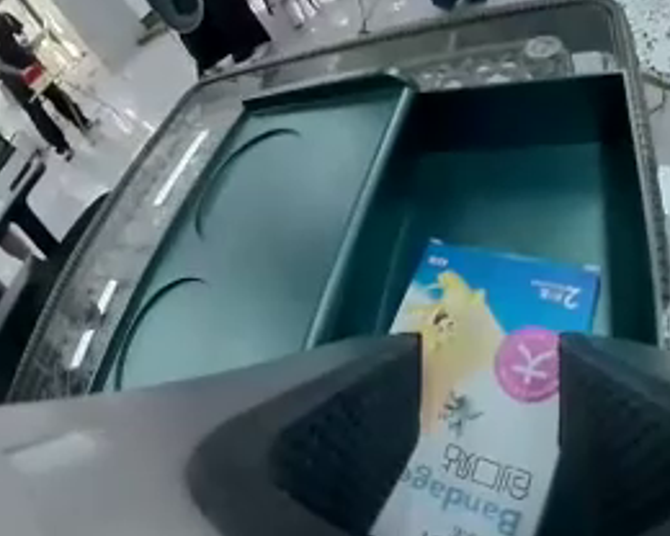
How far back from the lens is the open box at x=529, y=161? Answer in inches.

Around 7.6 in

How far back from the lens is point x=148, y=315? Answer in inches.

Around 9.5 in

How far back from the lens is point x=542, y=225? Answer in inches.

Around 7.1 in

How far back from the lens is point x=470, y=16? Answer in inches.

Around 12.0 in

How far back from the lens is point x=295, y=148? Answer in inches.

Around 8.9 in

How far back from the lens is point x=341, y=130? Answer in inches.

Around 8.2 in

